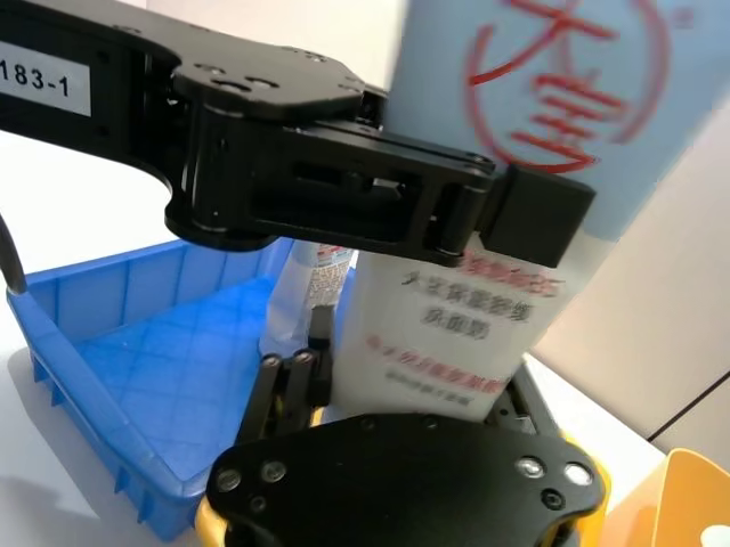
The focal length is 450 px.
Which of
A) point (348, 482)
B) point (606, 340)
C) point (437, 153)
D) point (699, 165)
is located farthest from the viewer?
point (606, 340)

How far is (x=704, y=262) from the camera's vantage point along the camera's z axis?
425 millimetres

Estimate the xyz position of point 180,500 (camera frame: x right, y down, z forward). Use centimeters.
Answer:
(-8.8, 10.8, 20.9)

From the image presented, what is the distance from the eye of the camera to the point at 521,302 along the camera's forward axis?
0.094 m

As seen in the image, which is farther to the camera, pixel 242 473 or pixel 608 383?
pixel 608 383

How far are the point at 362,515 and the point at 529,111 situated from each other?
0.091 metres

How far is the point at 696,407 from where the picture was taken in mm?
467

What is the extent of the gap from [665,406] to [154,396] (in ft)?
1.671

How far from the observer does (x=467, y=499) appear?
0.339 feet

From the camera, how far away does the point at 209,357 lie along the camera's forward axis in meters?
0.357

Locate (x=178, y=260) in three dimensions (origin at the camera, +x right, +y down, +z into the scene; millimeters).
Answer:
(-149, -9, 352)

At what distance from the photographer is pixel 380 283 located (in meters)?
0.097

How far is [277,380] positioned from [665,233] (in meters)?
0.439

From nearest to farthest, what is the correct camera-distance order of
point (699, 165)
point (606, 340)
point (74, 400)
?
1. point (74, 400)
2. point (699, 165)
3. point (606, 340)

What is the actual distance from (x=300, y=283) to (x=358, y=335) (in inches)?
8.48

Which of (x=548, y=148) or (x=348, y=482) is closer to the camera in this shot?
(x=548, y=148)

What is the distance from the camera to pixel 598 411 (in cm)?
48.8

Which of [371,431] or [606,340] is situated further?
[606,340]

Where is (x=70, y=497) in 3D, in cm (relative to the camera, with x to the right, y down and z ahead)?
(-16.7, 12.7, 24.9)

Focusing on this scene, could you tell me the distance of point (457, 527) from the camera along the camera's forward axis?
98 millimetres

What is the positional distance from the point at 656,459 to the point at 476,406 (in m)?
0.469

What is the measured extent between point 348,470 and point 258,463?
0.89 inches

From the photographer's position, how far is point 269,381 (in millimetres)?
143
